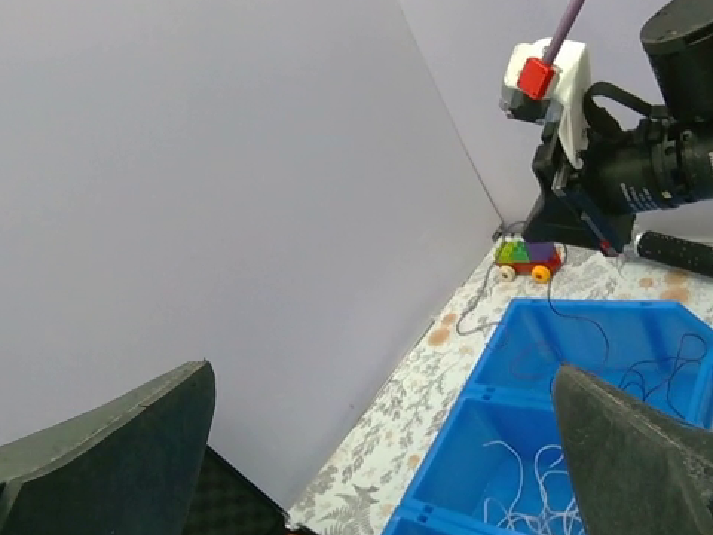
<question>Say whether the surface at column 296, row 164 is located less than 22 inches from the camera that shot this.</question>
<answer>no</answer>
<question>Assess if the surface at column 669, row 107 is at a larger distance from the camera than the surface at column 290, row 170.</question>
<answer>no</answer>
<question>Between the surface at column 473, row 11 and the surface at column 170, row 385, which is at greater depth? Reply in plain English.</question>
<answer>Farther: the surface at column 473, row 11</answer>
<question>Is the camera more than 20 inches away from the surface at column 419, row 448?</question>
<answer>yes</answer>
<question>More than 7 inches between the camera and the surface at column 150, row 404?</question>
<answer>no</answer>
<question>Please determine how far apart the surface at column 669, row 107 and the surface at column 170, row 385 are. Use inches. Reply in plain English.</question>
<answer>~13 inches</answer>
